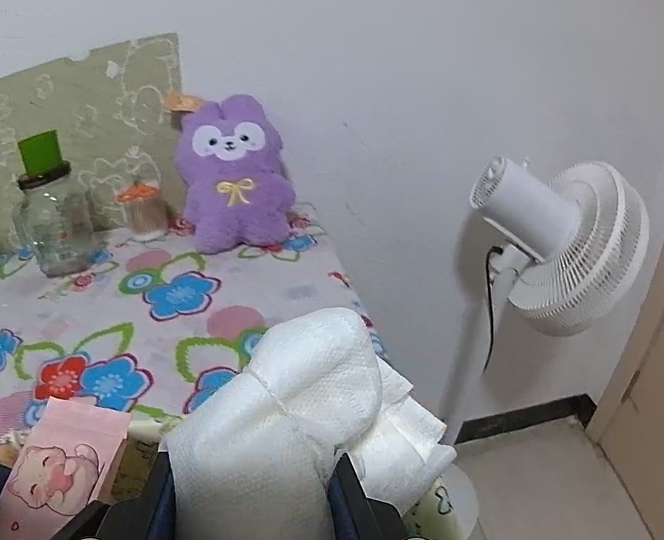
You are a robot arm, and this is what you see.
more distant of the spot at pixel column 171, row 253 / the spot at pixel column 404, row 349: The spot at pixel column 404, row 349.
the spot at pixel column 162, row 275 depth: 47.9 centimeters.
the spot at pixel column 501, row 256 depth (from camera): 63.2 centimeters.
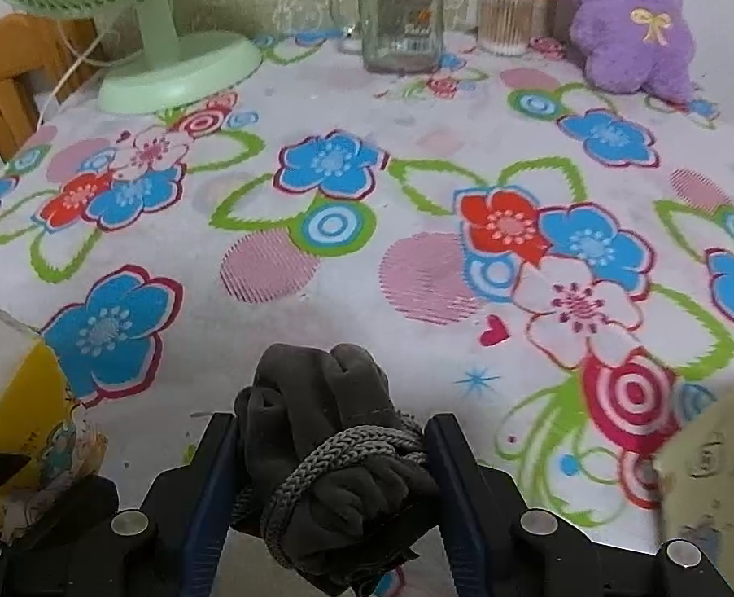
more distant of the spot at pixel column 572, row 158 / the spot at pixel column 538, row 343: The spot at pixel column 572, row 158.
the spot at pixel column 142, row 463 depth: 18.5 centimeters.
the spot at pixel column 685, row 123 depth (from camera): 36.9 centimeters.
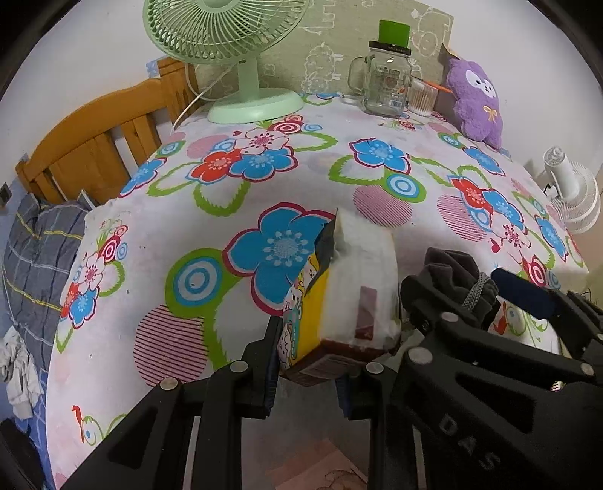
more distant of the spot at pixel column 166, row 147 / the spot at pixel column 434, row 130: The spot at pixel column 434, row 130.
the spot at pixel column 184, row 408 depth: 6.1 centimeters.
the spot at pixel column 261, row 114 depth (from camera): 29.8 centimeters.
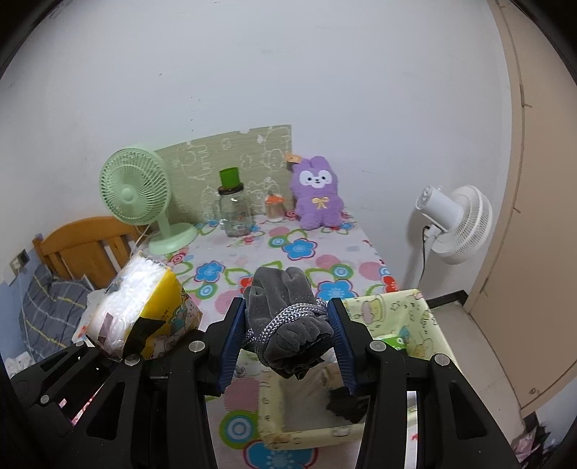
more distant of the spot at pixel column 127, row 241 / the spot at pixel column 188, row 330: The spot at pixel column 127, row 241.
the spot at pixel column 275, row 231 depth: 61.4 centimeters.
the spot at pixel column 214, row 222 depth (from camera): 71.5 centimeters.
